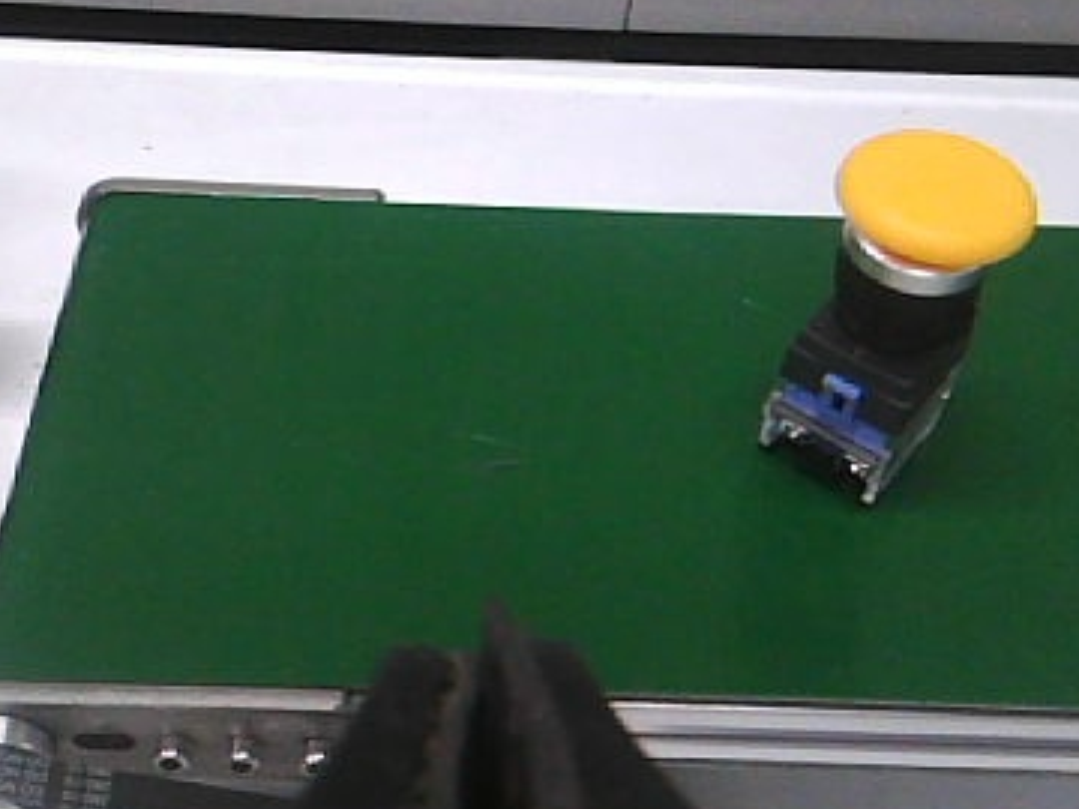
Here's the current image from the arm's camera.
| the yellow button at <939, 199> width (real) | 36 millimetres. |
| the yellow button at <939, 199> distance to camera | 282 millimetres. |
